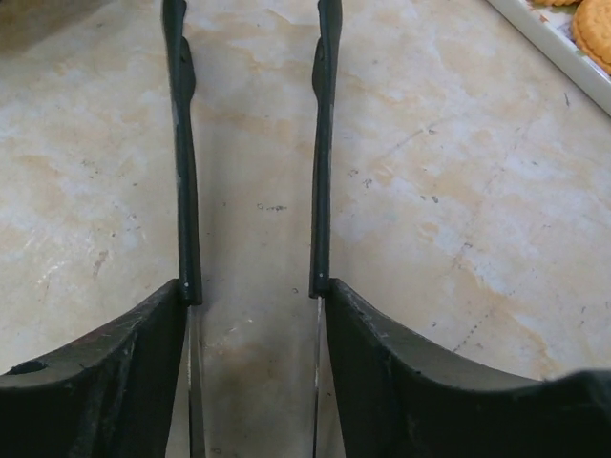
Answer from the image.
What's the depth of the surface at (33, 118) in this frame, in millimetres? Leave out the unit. 165
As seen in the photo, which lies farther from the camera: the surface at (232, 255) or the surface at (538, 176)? surface at (538, 176)
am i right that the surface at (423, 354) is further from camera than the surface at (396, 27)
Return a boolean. False
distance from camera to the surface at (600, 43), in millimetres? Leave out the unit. 194
